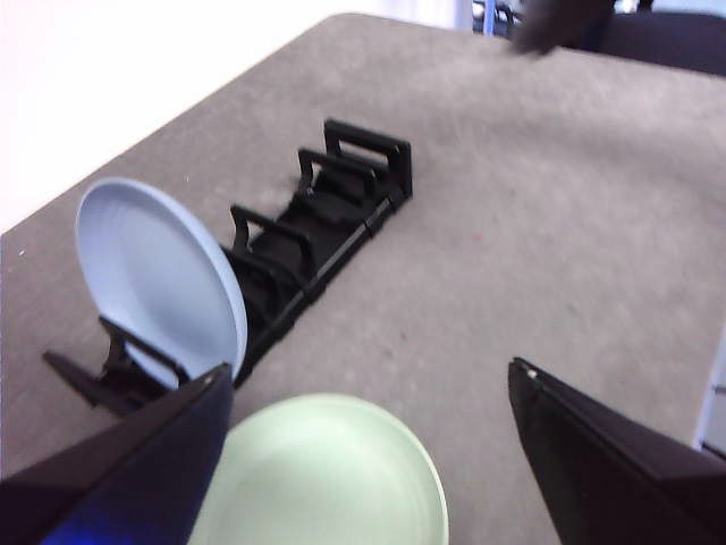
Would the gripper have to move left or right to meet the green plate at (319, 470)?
left
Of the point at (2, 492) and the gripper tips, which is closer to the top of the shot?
the gripper tips
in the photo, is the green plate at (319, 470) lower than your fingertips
yes
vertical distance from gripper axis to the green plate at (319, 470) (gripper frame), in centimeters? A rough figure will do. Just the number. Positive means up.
-22
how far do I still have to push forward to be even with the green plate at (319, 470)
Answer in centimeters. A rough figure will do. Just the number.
22
